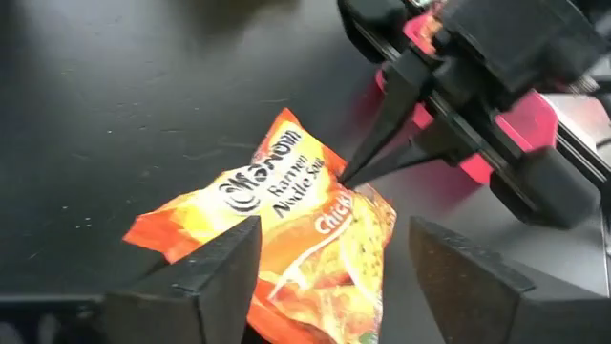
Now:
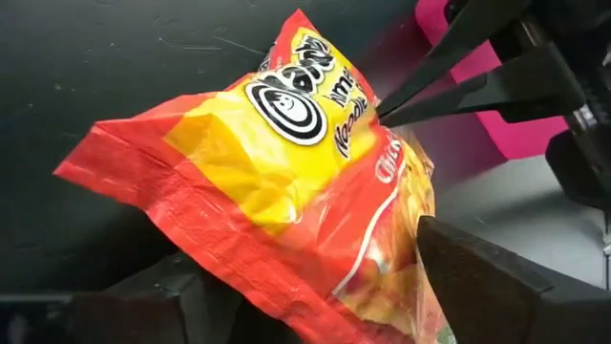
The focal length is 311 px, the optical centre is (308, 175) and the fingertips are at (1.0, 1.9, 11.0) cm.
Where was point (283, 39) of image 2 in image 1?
[269, 135]
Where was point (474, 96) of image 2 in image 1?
[406, 156]
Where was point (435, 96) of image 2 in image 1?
[380, 159]
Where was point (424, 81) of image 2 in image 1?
[369, 151]
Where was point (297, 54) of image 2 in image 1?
[270, 150]
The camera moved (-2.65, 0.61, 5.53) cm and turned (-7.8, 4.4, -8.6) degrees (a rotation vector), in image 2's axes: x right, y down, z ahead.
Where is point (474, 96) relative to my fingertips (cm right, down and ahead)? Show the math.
In image 1: (406, 156)
Lens distortion: small
Without the rotation = (406, 156) rotated by (7.8, -4.4, 8.6) degrees = (386, 127)
Shift in x = 386 - 474 = -88 px
Pixels from centre = 386 - 308 = 78 px
Depth = (focal length * move right - pixels from centre * move ahead) / shift = (311 * (-2.65) - 78 * 5.53) / (-88) = (-824.15 - 431.34) / (-88) = -1255.49 / (-88) = 14.3 cm
Right of the camera: about 7.8 cm
Down from the camera: about -3.6 cm
Offset = (right, down, depth) - fingertips = (7.8, -3.6, 14.3) - (1.0, 1.9, 11.0) = (6.8, -5.5, 3.3) cm
Between the fingers? no
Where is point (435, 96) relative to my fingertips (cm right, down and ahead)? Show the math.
In image 1: (380, 159)
Lens distortion: small
Without the rotation = (380, 159) rotated by (7.8, -4.4, 8.6) degrees = (361, 126)
Shift in x = 361 - 435 = -74 px
Pixels from centre = 361 - 308 = 53 px
Depth = (focal length * move right - pixels from centre * move ahead) / shift = (311 * (-2.65) - 53 * 5.53) / (-74) = (-824.15 - 293.09) / (-74) = -1117.24 / (-74) = 15.1 cm
Right of the camera = (x - centre x) * depth / focal length = (435 - 308) * 15.1 / 311 = 6.2 cm
Down from the camera = (y - centre y) * depth / focal length = (96 - 175) * 15.1 / 311 = -3.8 cm
Offset = (right, down, depth) - fingertips = (6.2, -3.8, 15.1) - (1.0, 1.9, 11.0) = (5.2, -5.7, 4.1) cm
Between the fingers? no
